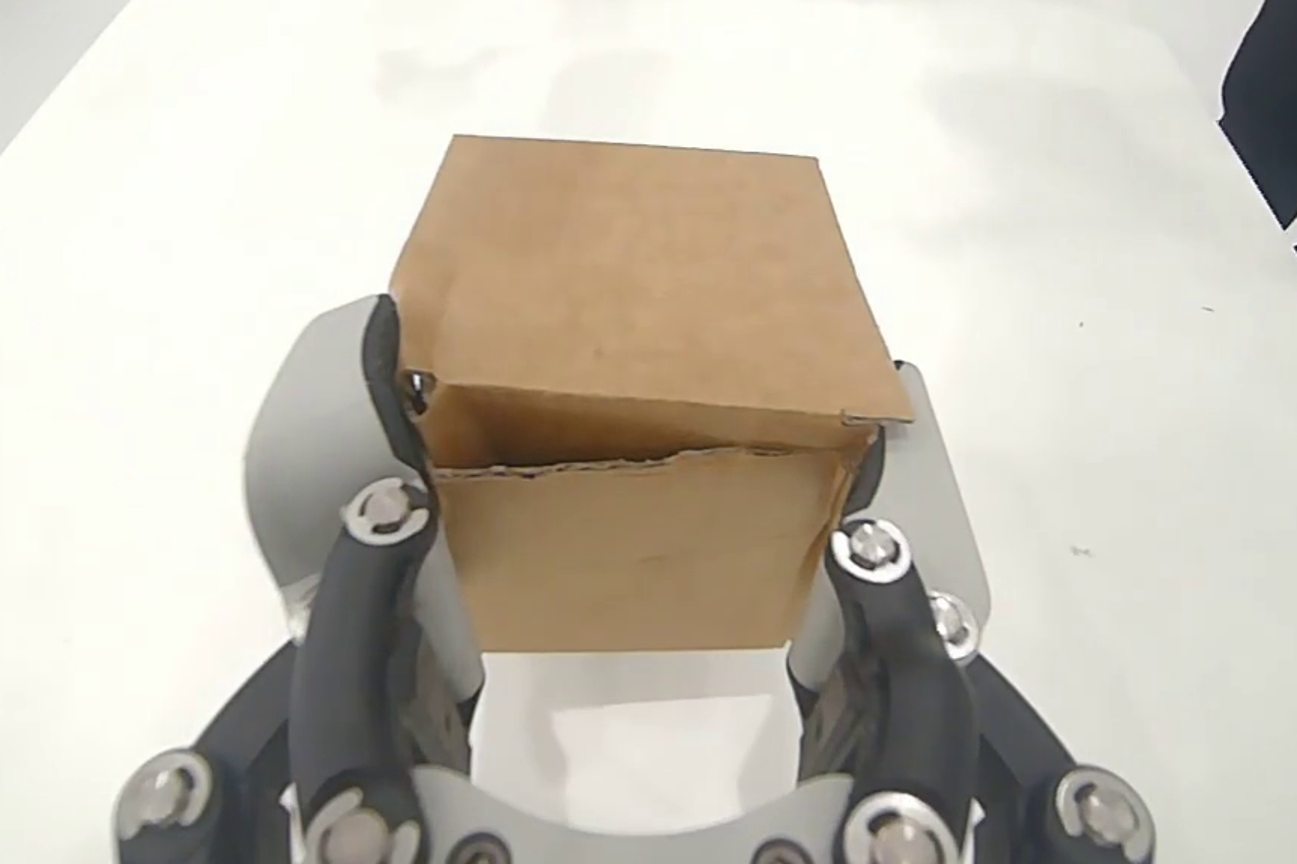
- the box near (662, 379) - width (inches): 2.7
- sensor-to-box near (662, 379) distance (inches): 4.1
